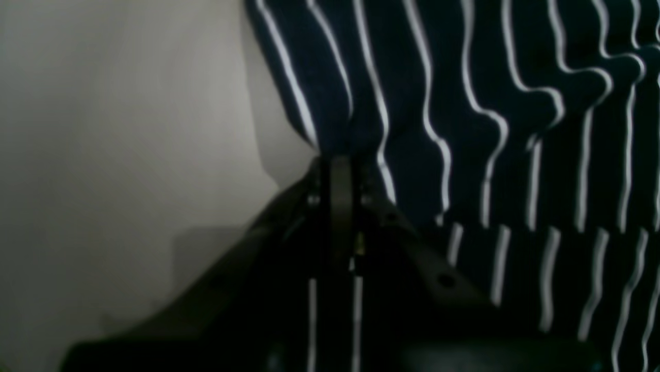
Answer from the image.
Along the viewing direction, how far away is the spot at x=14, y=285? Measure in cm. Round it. 16 centimeters
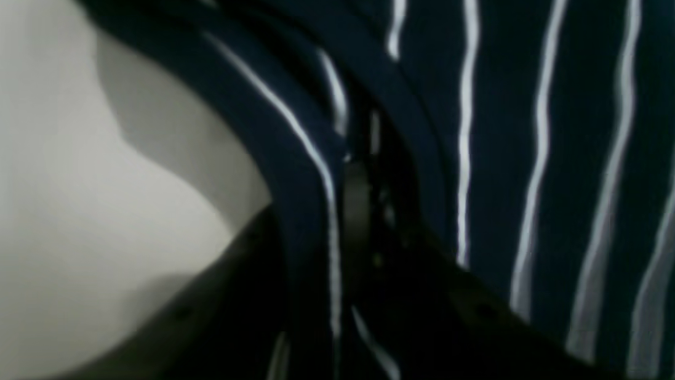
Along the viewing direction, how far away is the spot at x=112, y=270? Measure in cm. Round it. 13 centimeters
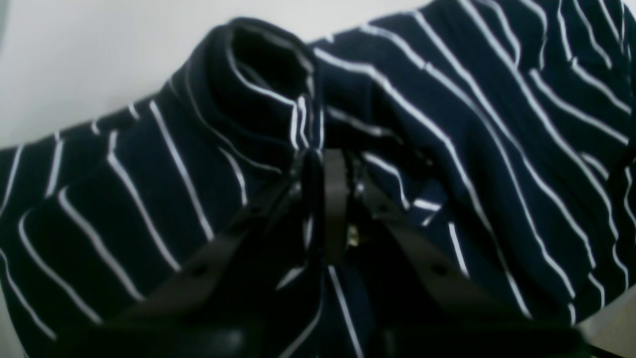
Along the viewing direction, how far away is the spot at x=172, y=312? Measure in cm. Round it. 5 centimeters
